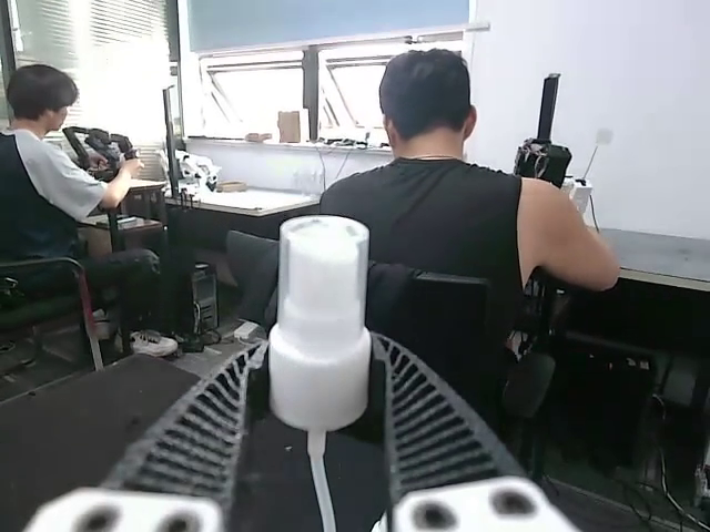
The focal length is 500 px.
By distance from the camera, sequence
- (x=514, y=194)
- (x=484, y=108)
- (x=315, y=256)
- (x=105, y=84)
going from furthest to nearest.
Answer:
(x=105, y=84)
(x=484, y=108)
(x=514, y=194)
(x=315, y=256)

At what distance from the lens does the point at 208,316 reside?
2.453m

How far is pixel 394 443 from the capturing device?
94mm

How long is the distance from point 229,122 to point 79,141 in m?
1.037

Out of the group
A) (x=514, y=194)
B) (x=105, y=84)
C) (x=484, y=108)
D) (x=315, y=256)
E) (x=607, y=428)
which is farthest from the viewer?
(x=105, y=84)

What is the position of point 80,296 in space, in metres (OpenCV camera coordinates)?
(-0.981, 0.132, 1.847)

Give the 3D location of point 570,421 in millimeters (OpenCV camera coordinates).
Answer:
(691, 501, 1567)

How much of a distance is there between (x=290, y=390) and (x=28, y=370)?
2323 millimetres

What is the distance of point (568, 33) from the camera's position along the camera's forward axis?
6.039 feet

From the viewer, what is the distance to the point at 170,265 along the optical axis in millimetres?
2321

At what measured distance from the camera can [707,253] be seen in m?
1.552

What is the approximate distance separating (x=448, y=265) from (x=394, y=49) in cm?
179.1

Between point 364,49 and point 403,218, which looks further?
point 364,49

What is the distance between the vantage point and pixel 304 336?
0.115 m

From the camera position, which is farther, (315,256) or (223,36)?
(223,36)

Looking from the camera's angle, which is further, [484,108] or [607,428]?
[484,108]

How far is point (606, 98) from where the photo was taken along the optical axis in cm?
181.4

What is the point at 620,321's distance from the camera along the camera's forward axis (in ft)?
5.176

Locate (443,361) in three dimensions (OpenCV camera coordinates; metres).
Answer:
(0.137, 0.146, 0.724)

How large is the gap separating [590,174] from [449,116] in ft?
4.202

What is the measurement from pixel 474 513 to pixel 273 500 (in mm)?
470

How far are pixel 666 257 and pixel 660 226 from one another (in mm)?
354

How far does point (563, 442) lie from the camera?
1550mm
